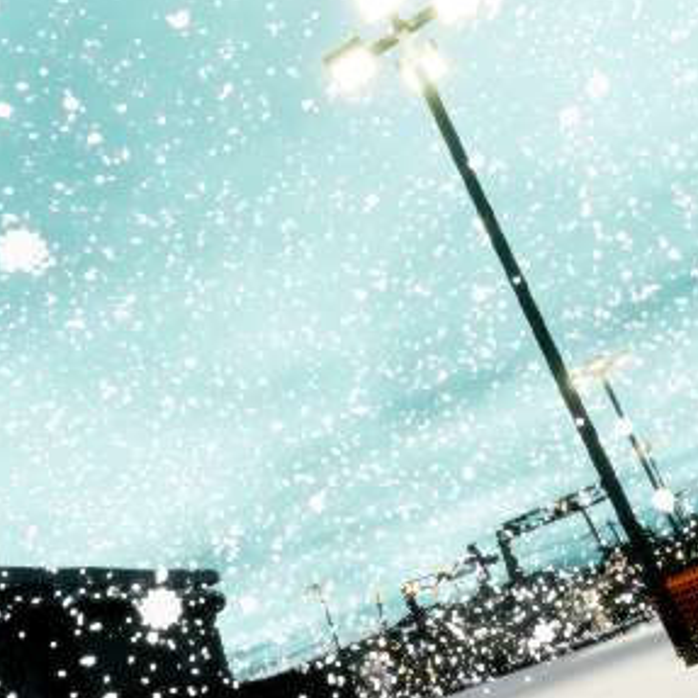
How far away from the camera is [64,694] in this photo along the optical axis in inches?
1222

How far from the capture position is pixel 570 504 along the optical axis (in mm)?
48012

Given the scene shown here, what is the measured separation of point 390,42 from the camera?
12.5m

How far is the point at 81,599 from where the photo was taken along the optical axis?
32.3m

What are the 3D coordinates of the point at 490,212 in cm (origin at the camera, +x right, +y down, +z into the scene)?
(193, -177, 1095)

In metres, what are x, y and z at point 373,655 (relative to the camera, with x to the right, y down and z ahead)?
(0.44, 5.63, 13.51)

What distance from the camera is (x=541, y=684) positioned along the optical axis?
1609cm

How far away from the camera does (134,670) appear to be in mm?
35532

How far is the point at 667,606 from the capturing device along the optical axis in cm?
859

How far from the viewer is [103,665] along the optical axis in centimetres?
3385

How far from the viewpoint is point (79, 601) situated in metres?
32.2
